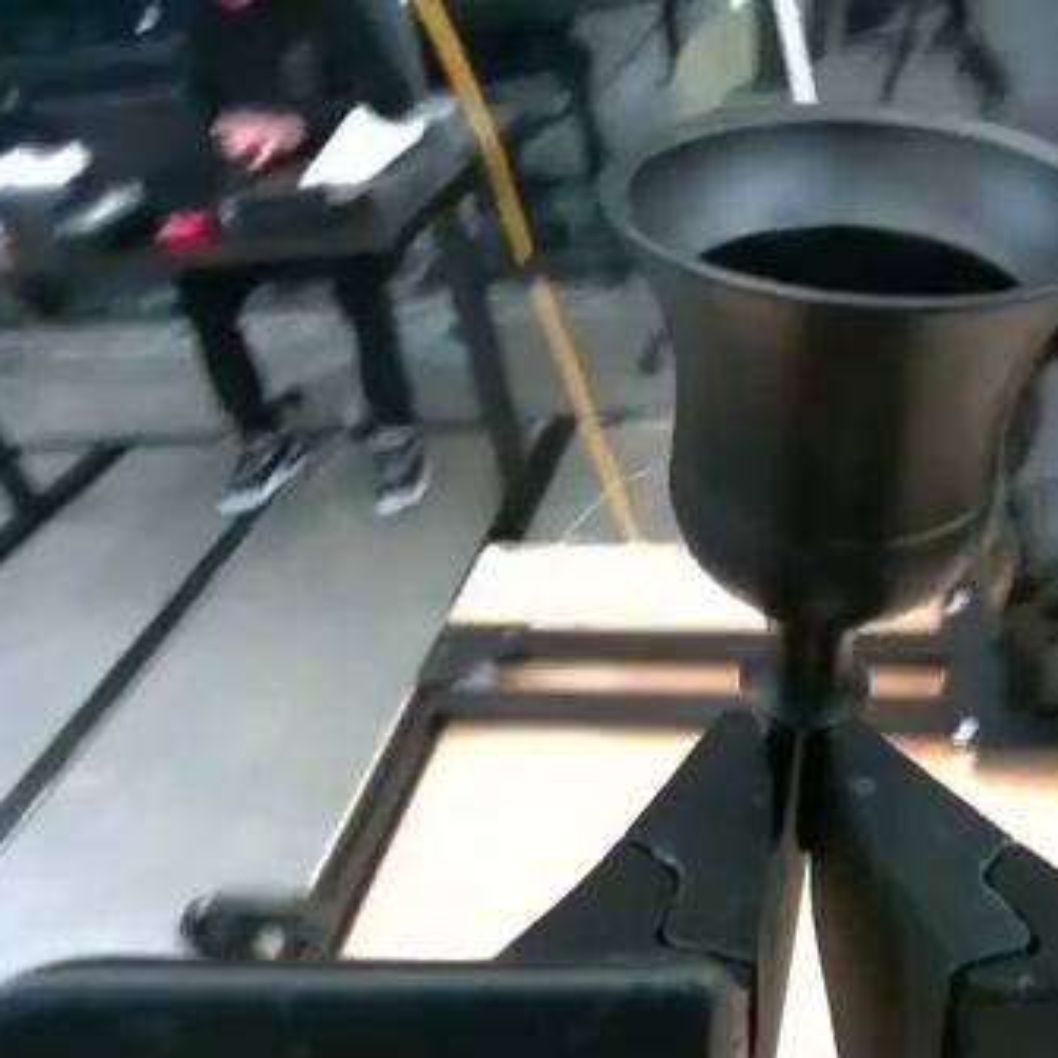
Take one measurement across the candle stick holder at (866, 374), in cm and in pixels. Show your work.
Physical size ~ 4.4 cm
Edge pixels: (851, 112), (951, 581)
Apparent size = sqrt((951 - 851)**2 + (581 - 112)**2) = 480 px
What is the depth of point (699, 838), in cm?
7.4
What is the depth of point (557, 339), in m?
3.020
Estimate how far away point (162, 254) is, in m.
1.852
